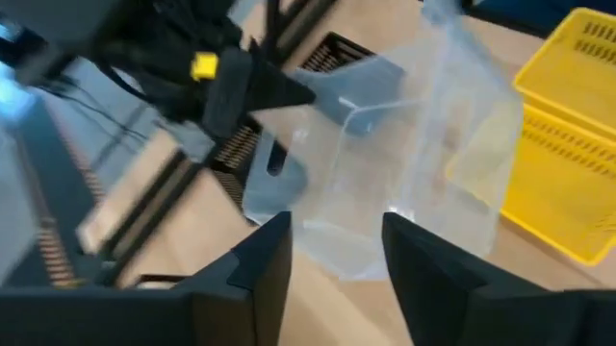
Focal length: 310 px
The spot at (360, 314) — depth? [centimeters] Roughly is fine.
Around 39 cm.
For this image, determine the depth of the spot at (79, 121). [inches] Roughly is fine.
I'd estimate 97 in.
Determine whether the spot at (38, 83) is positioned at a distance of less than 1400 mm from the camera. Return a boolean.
true
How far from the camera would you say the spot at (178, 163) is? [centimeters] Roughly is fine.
Looks like 60 cm.
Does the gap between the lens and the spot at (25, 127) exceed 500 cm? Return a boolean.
false
